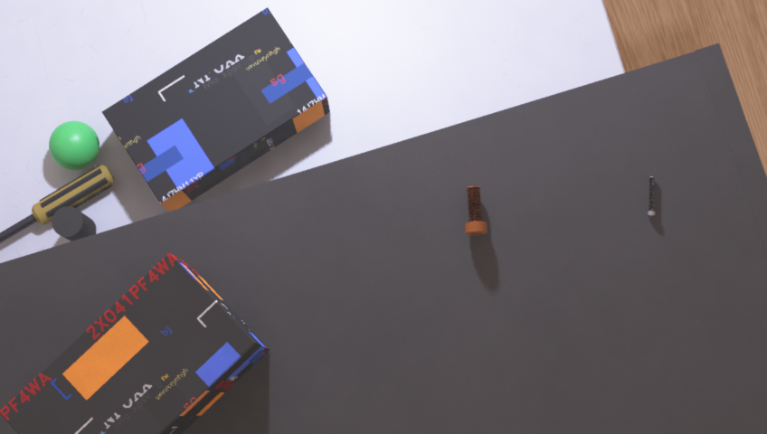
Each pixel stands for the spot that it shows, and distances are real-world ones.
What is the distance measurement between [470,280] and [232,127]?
414 mm

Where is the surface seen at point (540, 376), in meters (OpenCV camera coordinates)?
(0.088, 0.090, 0.755)

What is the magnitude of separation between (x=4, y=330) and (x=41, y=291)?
3.0 centimetres

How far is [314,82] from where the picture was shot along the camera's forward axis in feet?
3.695

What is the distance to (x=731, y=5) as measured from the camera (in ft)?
6.830

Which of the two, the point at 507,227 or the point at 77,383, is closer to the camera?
the point at 77,383

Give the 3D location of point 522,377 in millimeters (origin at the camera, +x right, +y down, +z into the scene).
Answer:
(78, 90, 755)

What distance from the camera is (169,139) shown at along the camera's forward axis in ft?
3.673

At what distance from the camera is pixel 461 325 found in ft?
2.492

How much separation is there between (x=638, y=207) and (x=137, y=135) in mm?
500

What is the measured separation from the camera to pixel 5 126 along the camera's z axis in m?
1.183

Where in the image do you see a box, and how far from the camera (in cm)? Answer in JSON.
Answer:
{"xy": [217, 110], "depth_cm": 112.3}

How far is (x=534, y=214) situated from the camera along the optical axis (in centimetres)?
76.8

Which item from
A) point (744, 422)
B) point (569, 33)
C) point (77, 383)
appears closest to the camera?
point (77, 383)

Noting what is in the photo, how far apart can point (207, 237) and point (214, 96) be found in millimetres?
377

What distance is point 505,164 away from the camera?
77.3cm

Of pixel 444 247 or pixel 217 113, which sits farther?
pixel 217 113

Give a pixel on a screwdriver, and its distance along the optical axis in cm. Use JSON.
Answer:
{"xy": [64, 198], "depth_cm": 115.3}

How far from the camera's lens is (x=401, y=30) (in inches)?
47.01
